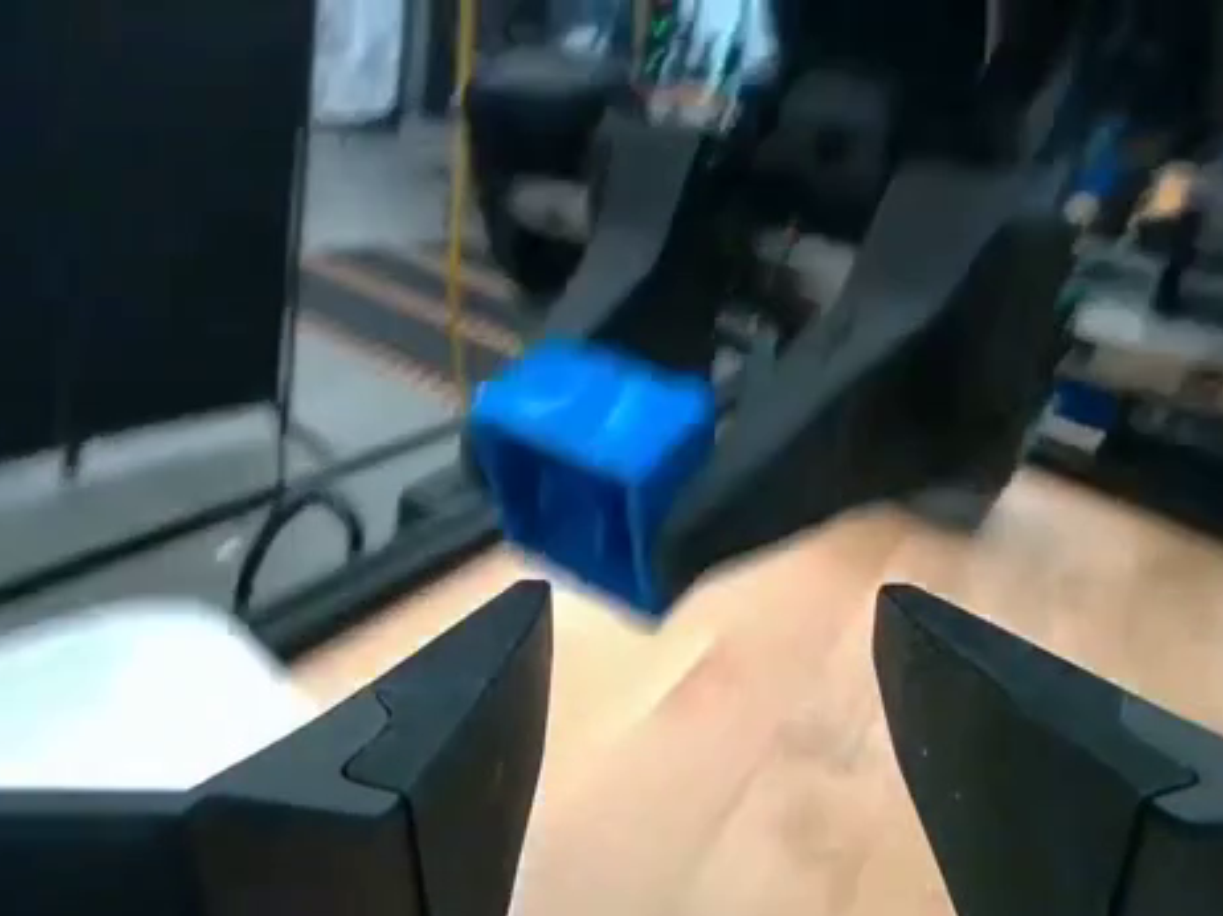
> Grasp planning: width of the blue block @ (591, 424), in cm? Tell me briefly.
A gripper closing on the blue block @ (591, 424) needs an opening of about 3.2 centimeters.
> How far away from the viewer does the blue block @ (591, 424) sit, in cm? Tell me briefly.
The blue block @ (591, 424) lies at roughly 12.2 centimeters from the camera.
